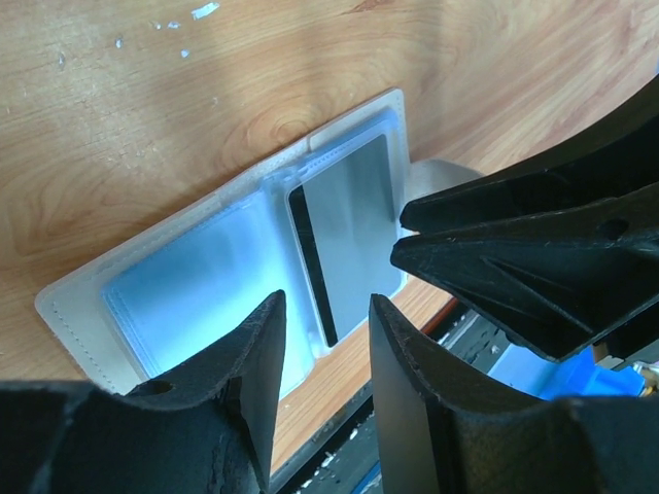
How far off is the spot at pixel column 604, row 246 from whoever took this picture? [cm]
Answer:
Depth: 14.0 centimeters.
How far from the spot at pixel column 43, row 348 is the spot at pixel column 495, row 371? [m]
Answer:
It's about 0.433 meters.
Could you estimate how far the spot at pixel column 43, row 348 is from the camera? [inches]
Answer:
I'd estimate 4.9 inches.
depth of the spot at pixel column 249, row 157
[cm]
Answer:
15.3 centimeters.
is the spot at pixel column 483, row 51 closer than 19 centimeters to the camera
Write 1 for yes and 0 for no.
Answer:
0
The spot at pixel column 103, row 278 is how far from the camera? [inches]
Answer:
I'd say 4.9 inches.
